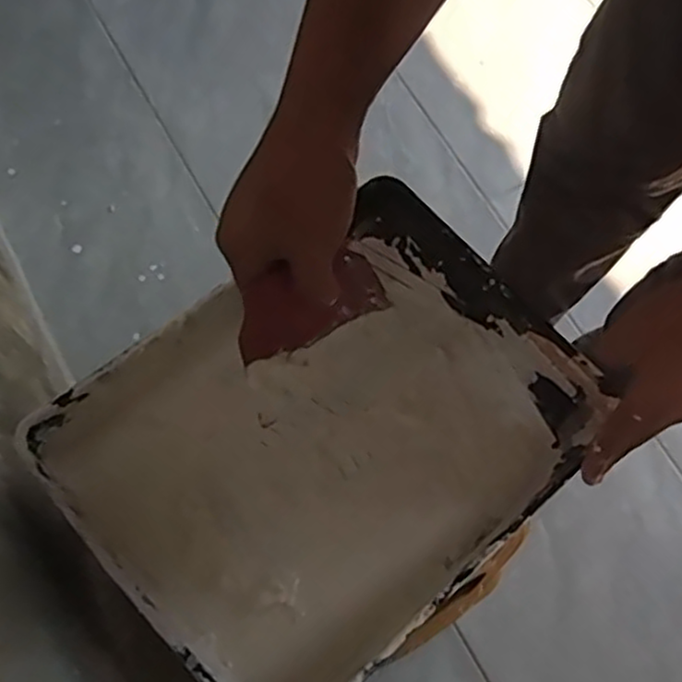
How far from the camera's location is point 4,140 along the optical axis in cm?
118.0

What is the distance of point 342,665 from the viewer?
0.471 metres

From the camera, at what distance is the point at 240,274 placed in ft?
1.422

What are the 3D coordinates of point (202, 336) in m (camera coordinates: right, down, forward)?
(-0.108, -0.002, 0.566)

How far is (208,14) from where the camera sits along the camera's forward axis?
4.182 ft

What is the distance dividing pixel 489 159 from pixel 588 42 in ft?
2.067

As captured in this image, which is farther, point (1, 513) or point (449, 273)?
point (449, 273)

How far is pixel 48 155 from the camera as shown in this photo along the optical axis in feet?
3.861

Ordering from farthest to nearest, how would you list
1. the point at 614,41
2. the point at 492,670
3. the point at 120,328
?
the point at 120,328
the point at 492,670
the point at 614,41

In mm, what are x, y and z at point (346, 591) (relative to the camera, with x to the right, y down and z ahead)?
(4, 179, 492)

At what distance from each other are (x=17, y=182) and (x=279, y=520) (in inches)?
34.45

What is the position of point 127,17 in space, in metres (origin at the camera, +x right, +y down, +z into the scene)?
(-0.355, -0.535, 1.267)

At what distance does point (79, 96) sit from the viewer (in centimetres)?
121.5

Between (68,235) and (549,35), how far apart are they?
845 millimetres

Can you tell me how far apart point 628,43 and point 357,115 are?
30.3cm

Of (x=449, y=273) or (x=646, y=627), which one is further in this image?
(x=646, y=627)

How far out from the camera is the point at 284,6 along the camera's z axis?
4.221ft

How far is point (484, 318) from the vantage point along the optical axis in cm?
57.0

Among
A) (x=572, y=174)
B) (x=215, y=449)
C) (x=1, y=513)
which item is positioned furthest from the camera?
(x=572, y=174)

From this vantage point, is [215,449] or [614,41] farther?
[614,41]

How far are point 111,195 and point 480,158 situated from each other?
2.016 feet

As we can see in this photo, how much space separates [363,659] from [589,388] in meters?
0.262

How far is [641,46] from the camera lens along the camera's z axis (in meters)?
0.570
